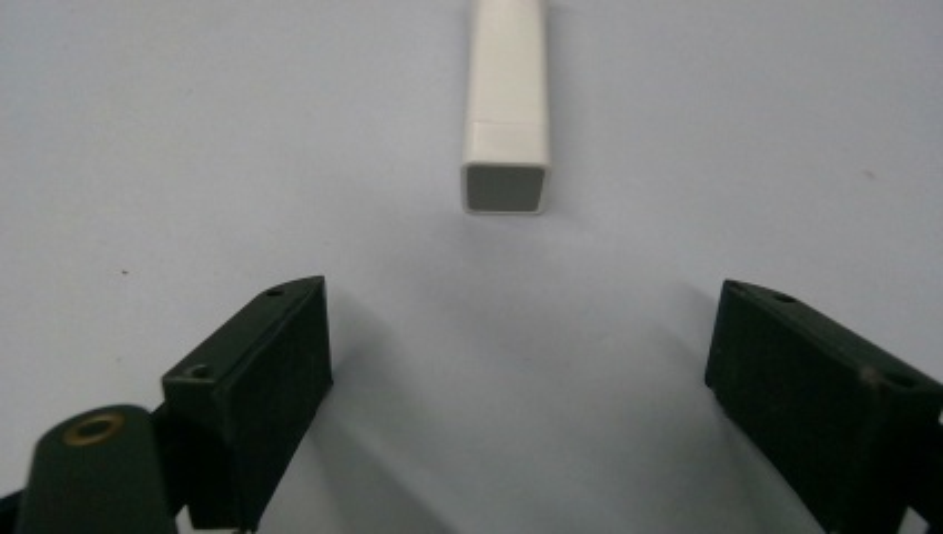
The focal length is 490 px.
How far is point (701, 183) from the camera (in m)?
0.126
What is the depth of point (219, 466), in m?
0.059
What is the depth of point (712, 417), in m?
0.098
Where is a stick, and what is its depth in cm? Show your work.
Position in the image: (508, 101)
Opposite edges: (468, 106), (548, 106)
Span in pixels = 548 - 468 = 80 px
Real span ≈ 1.8 cm
Depth = focal length × real span / span in pixels = 490 × 1.8 / 80 = 11.0 cm
